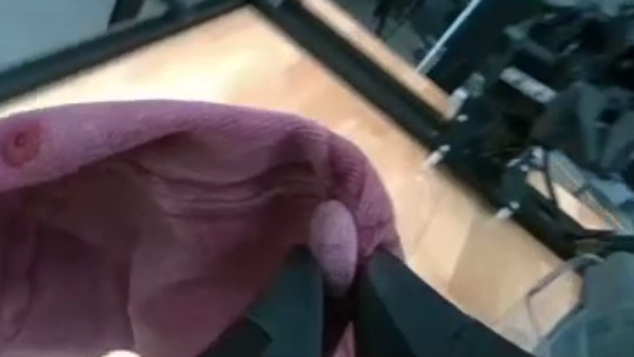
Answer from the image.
**Question:** Which one is deeper in the image, the spot at (599, 273) or the spot at (345, 189)? Use a full sentence.
**Answer:** Seen from the camera, of the spot at (345, 189) and the spot at (599, 273) the further one is the spot at (599, 273).

**Question:** Is the spot at (261, 251) nearer than 8 cm to the camera or not? Reply YES or NO.
**Answer:** NO.

**Question:** Please report the distance between the lens and the spot at (32, 329). No need to be exact. Use a full sentence.
**Answer:** From the viewpoint of this photo, the spot at (32, 329) is 14 cm away.

**Question:** Please compare the spot at (76, 20) and the spot at (128, 67) and say which is nearer to the camera. Use a full sentence.
**Answer:** Of the spot at (76, 20) and the spot at (128, 67), the shallower in depth is the spot at (128, 67).

